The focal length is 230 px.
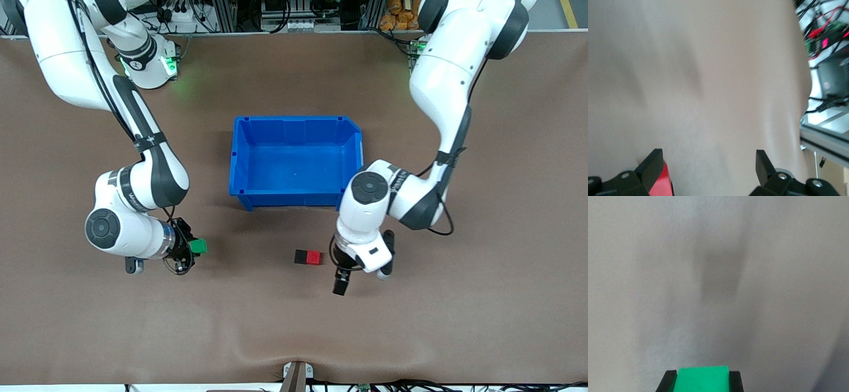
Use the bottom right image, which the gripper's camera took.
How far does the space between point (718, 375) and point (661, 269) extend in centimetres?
13.0

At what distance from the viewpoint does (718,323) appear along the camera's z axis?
0.840 ft

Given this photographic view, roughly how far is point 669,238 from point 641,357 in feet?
0.445

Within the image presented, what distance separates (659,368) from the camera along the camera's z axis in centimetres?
26.5

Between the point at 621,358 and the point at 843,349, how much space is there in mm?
262

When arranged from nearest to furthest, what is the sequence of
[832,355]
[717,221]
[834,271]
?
1. [717,221]
2. [834,271]
3. [832,355]

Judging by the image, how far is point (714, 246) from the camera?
0.234 metres

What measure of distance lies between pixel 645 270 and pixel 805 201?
0.174m

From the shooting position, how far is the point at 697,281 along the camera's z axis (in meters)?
0.242

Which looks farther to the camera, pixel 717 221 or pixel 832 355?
pixel 832 355

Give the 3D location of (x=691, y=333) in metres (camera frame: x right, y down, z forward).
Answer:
(-0.031, 0.044, 0.256)

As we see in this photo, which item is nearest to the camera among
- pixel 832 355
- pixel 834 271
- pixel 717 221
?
pixel 717 221

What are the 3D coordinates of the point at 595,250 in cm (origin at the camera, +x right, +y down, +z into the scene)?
(-12.0, -4.2, 22.5)

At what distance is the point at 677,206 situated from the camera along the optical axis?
0.725 ft

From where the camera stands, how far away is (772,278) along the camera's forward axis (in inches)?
9.75

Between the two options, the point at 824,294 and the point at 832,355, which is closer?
the point at 824,294

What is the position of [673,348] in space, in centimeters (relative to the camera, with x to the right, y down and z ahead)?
(-5.1, 6.1, 26.0)

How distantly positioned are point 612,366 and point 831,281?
0.864 feet

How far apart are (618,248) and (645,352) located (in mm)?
117

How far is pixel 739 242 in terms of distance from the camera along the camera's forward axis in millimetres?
235

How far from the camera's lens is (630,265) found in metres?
0.232

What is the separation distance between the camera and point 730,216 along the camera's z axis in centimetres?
22.7
